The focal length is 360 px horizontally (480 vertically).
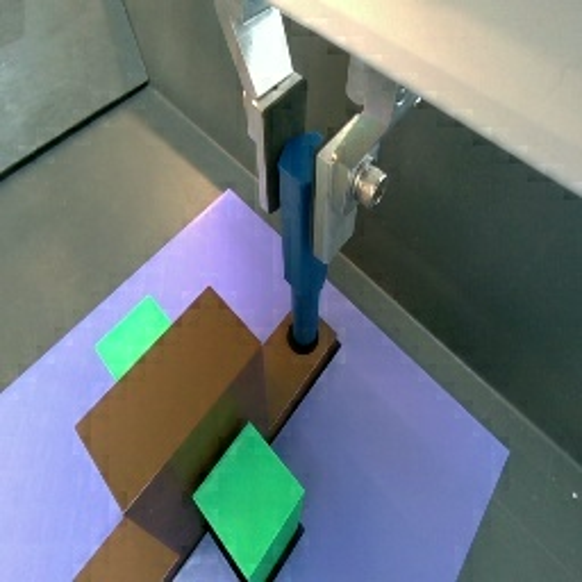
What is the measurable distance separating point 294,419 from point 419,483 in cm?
7.0

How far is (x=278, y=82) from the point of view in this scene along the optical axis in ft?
0.419

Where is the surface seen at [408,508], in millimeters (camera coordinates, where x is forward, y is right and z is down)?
(178, 62, 83)

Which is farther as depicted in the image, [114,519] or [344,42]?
[114,519]

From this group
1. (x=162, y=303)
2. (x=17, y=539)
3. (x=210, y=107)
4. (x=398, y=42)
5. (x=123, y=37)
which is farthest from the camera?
(x=123, y=37)

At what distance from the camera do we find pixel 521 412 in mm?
256

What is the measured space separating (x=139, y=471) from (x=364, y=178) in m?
0.098

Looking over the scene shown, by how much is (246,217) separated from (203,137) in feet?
0.537

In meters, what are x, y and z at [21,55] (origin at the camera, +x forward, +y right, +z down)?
(0.370, -0.277, -0.185)

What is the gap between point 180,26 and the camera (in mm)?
357

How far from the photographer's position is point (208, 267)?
9.68 inches

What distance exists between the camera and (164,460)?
0.366 ft

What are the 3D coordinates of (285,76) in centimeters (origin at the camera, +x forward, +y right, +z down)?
(12.9, 0.0, -5.9)

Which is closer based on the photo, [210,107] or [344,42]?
[344,42]

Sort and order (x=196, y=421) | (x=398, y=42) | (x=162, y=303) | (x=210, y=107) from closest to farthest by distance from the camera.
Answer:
1. (x=398, y=42)
2. (x=196, y=421)
3. (x=162, y=303)
4. (x=210, y=107)

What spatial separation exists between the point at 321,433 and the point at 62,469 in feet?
0.454

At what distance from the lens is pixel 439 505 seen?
17.9 centimetres

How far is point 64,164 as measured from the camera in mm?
372

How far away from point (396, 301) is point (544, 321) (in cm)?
10.3

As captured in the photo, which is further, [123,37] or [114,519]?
[123,37]

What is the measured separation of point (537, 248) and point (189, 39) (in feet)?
1.096

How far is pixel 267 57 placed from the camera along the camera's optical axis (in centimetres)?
12.2

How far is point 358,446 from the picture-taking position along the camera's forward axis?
19.2 centimetres
